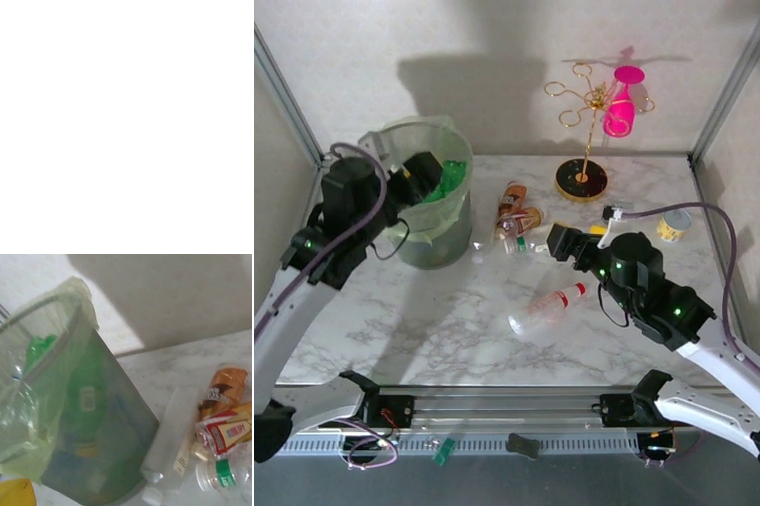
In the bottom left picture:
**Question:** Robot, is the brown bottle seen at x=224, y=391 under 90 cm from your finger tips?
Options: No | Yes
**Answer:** Yes

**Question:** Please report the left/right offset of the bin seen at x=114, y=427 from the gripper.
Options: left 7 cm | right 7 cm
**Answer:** left 7 cm

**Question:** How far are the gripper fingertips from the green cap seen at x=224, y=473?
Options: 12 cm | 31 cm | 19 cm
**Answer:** 31 cm

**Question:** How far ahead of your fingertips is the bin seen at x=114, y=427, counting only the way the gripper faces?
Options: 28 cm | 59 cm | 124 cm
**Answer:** 28 cm

